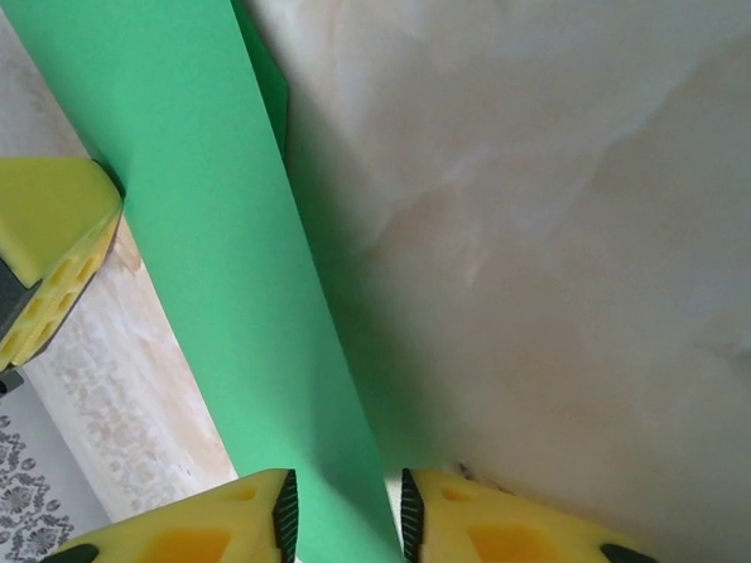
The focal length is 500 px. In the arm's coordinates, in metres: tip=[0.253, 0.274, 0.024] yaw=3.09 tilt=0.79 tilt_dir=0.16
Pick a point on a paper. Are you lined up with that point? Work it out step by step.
Paper: at (221, 249)
Where the gripper would land if lowered straight down: (389, 457)
Gap right in the picture ~ -0.053 m
Gap up in the picture ~ 0.027 m
Picture right, in the arm's axes = (cos(yaw), sin(yaw)) = (cos(3.09), sin(3.09)) = (-0.999, 0.052)
Picture up, in the arm's axes = (-sin(yaw), cos(yaw)) = (-0.052, -0.999)
Move = gap right * picture right + gap up * picture up = -0.053 * (-0.999, 0.052) + 0.027 * (-0.052, -0.999) = (0.052, -0.030) m
Target = tip + move = (0.253, 0.274) + (0.052, -0.030) = (0.305, 0.244) m
Length of the move = sqrt(0.052**2 + (-0.030)**2) = 0.060 m
Lined up (within 0.02 m)? 0.060 >= 0.02, so no
